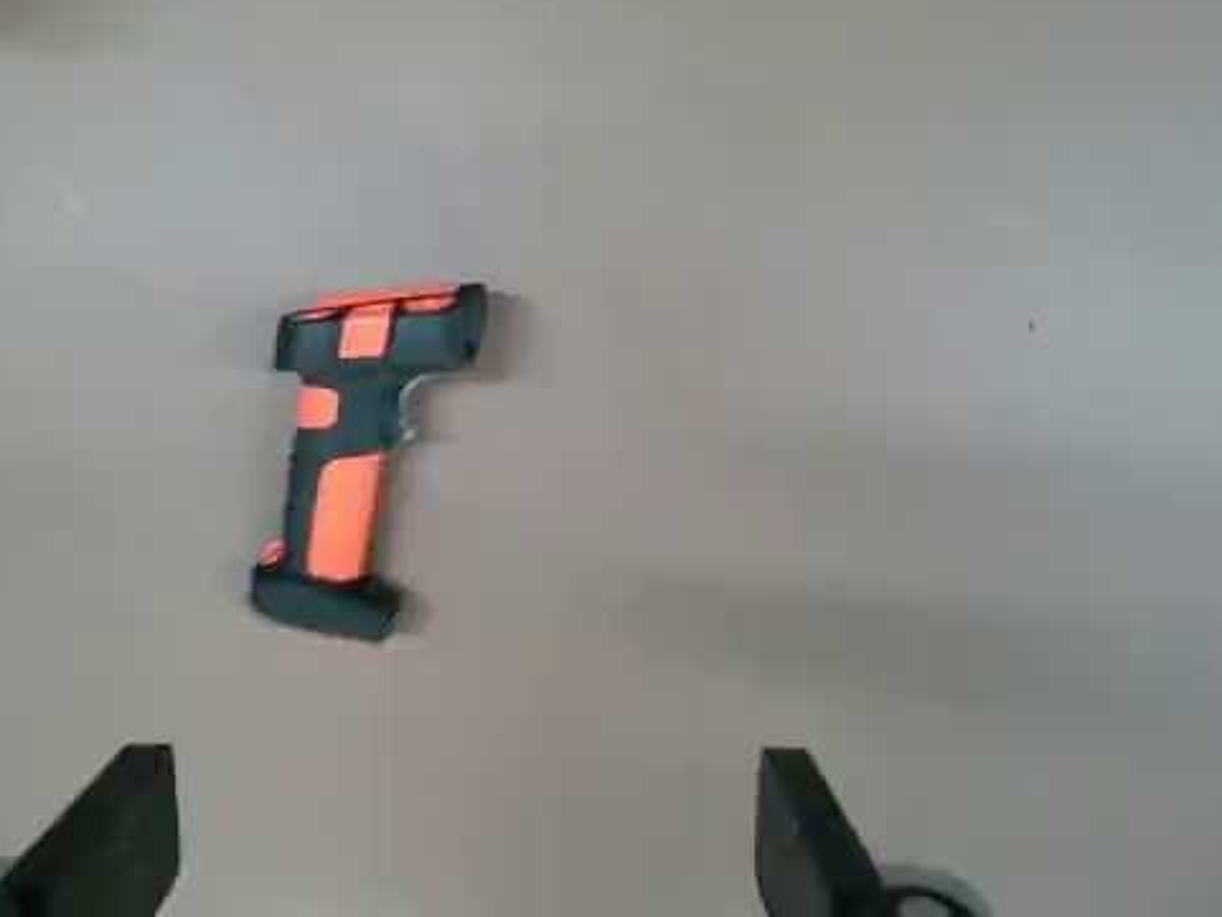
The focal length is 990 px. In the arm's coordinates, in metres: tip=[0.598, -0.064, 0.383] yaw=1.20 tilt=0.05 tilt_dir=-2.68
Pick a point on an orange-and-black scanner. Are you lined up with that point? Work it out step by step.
Orange-and-black scanner: at (359, 346)
Where the gripper would land: (548, 473)
Error right in the image ≈ -0.086 m
Error up in the image ≈ 0.069 m
Image right, in the arm's axes = (cos(yaw), sin(yaw)) = (cos(1.20), sin(1.20)) = (0.362, 0.932)
Image up, in the arm's axes = (-sin(yaw), cos(yaw)) = (-0.932, 0.362)
Move = error right × image right + error up × image up = -0.086 × (0.362, 0.932) + 0.069 × (-0.932, 0.362) = (-0.095, -0.055) m
Goal = tip + move = (0.598, -0.064) + (-0.095, -0.055) = (0.503, -0.119) m
Length of the move = √((-0.095)² + (-0.055)²) = 0.110 m
Lined up (within 0.02 m)? 0.110 ≥ 0.02, so no
